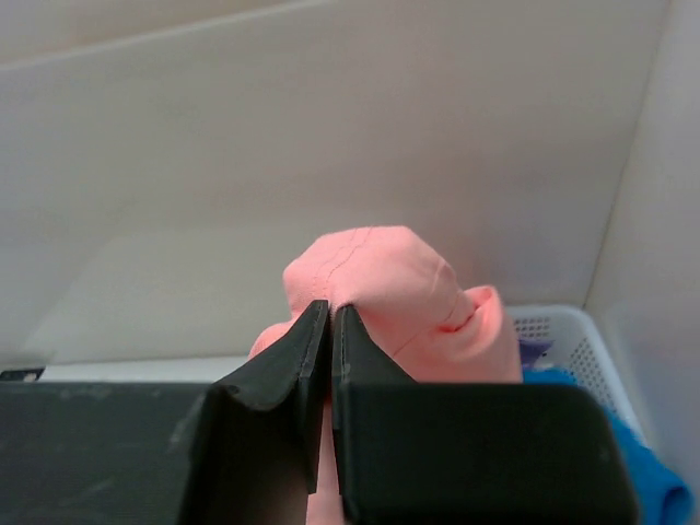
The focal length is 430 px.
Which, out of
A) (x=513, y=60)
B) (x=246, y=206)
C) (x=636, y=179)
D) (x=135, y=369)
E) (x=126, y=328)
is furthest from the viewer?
(x=135, y=369)

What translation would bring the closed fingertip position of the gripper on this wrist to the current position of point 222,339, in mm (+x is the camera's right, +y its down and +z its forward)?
(-218, 107, 600)

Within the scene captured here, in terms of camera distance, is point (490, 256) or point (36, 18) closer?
point (36, 18)

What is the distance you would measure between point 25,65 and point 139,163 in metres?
0.137

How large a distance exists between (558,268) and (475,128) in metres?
0.255

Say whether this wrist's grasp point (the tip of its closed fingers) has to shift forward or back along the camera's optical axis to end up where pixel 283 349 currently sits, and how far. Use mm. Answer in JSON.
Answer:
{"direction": "back", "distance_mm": 50}

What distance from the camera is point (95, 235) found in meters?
0.588

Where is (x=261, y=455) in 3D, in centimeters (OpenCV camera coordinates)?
(-1.1, 2.3, 5.2)

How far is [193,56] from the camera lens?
0.414m

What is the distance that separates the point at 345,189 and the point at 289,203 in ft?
0.240

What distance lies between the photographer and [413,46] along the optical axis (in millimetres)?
395

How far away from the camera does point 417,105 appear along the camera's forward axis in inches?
17.11

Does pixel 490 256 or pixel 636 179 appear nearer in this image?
pixel 636 179

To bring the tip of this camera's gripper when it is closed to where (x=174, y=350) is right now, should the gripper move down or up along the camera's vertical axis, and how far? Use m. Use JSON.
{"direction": "down", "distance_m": 0.133}

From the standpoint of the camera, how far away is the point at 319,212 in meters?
0.540

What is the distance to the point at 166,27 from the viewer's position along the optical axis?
0.421 m

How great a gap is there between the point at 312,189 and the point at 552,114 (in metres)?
0.273

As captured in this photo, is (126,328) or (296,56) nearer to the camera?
(296,56)

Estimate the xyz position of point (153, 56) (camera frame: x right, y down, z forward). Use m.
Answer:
(-0.193, -0.209, 0.415)

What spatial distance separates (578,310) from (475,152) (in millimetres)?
309

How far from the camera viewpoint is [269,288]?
64.9 cm

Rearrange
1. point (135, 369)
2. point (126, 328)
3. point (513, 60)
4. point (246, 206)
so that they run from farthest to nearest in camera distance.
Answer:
point (135, 369) → point (126, 328) → point (246, 206) → point (513, 60)

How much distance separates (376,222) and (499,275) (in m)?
0.198

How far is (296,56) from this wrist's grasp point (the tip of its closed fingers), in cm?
34.2

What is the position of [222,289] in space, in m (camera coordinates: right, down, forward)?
(-0.196, 0.031, 0.656)

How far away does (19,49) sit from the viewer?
1.480 feet

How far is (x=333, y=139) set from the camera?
466 millimetres
